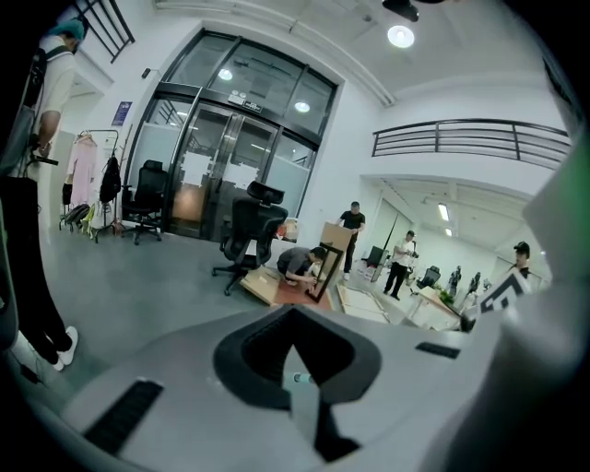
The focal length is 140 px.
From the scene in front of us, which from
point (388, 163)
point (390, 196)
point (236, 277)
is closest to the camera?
point (236, 277)

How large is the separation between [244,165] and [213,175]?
57.2 centimetres

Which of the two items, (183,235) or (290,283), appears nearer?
(290,283)

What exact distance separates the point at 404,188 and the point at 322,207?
2536 millimetres

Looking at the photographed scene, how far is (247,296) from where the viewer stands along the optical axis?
137.5 centimetres

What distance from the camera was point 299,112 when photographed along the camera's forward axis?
2309mm

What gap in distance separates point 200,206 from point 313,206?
2.115m

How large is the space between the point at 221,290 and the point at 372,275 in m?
3.557

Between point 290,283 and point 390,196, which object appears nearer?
point 290,283

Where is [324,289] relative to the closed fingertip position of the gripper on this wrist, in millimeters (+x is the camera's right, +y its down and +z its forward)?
(320, 544, 1376)

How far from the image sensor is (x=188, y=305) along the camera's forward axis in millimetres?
955

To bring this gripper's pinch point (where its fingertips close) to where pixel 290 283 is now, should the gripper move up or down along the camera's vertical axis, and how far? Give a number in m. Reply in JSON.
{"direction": "down", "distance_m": 0.575}

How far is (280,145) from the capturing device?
2.399m

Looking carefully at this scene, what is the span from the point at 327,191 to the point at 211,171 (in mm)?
2226

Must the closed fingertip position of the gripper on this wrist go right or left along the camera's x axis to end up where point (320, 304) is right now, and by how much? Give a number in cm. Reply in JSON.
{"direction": "right", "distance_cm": 29.1}

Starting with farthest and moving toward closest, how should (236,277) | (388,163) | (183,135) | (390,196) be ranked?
1. (390,196)
2. (388,163)
3. (183,135)
4. (236,277)

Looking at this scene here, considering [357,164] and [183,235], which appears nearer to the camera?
[183,235]

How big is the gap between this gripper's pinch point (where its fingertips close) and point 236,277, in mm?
1508

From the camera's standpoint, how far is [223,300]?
1186mm

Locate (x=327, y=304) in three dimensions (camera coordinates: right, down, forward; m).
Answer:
(0.396, 0.817, 1.551)

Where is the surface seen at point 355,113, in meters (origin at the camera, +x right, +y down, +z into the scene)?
(1.417, -2.881, 2.473)

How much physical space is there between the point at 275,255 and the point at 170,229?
76.98 inches

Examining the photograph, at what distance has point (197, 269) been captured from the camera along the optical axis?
147.1 cm

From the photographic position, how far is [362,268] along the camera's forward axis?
3622mm

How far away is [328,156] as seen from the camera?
2542mm

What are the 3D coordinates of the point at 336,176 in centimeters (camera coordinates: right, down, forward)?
(87.2, -127.6, 274.3)

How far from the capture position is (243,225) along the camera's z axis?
4.037 feet
